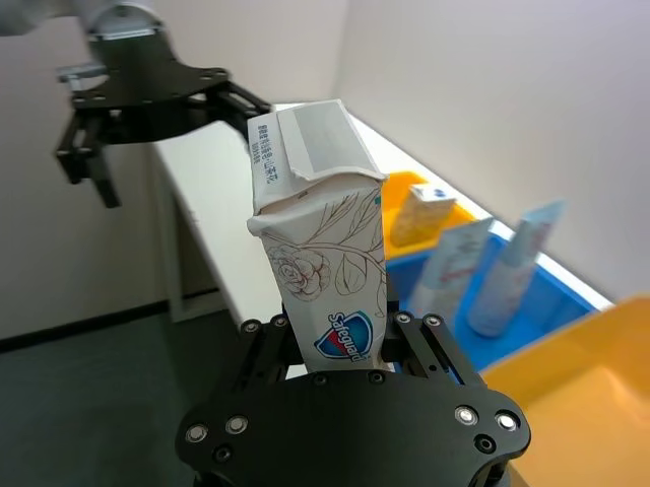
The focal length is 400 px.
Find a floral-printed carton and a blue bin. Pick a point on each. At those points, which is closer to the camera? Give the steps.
Floral-printed carton: pixel (317, 178), depth ≈ 10.6 cm
Blue bin: pixel (549, 304), depth ≈ 48.2 cm
Depths: 10.6 < 48.2
Closer to the camera: floral-printed carton
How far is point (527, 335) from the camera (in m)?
0.485
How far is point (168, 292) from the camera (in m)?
1.255
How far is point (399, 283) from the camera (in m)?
0.476
